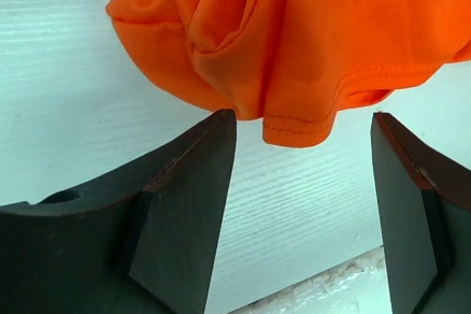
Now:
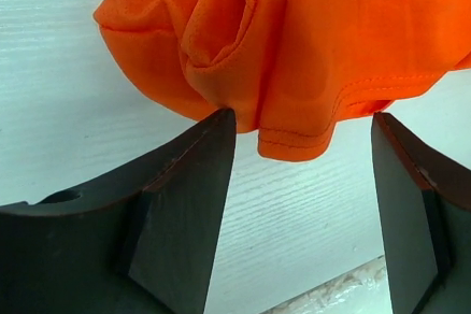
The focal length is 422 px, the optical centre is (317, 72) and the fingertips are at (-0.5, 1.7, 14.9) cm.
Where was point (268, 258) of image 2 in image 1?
[272, 244]
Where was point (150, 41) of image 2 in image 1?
[158, 32]
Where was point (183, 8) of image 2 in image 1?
[189, 0]
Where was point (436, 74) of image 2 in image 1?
[433, 65]
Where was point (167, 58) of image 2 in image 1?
[175, 48]
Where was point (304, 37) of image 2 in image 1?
[305, 25]
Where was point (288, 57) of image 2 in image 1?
[286, 45]
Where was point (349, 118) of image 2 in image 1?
[350, 107]
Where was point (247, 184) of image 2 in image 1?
[252, 171]
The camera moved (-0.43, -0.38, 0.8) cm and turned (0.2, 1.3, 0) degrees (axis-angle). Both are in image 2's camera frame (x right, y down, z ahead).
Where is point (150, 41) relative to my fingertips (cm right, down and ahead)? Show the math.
Same point in image 1: (158, 32)
Lens distortion: small
With the camera's turn undone = (158, 32) rotated by (-0.2, -1.3, 0) degrees = (147, 33)
Disparity in y = 33 - 41 = -8 px, too small to triangulate
Depth by eye: about 14.1 cm
Right of the camera = (x - centre x) * depth / focal length = (150 - 317) * 14.1 / 422 = -5.6 cm
Down from the camera = (y - centre y) * depth / focal length = (41 - 72) * 14.1 / 422 = -1.0 cm
Offset = (right, down, depth) - fingertips = (-5.6, -1.0, 14.1) - (-0.5, 1.7, 14.9) = (-5.1, -2.7, -0.8) cm
Between the fingers? no
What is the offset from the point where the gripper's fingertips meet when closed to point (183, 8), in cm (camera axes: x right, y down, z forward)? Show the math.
Same point in image 1: (189, 0)
Lens distortion: small
With the camera's turn undone = (189, 0) rotated by (-0.2, -1.3, 0) degrees = (179, 1)
Disparity in y = 1 - 8 = -7 px, too small to triangulate
Depth by eye: about 13.8 cm
Right of the camera = (x - centre x) * depth / focal length = (183 - 317) * 13.8 / 422 = -4.4 cm
Down from the camera = (y - centre y) * depth / focal length = (8 - 72) * 13.8 / 422 = -2.1 cm
Offset = (right, down, depth) - fingertips = (-4.4, -2.1, 13.8) - (-0.5, 1.7, 14.9) = (-3.9, -3.8, -1.1) cm
Between the fingers? no
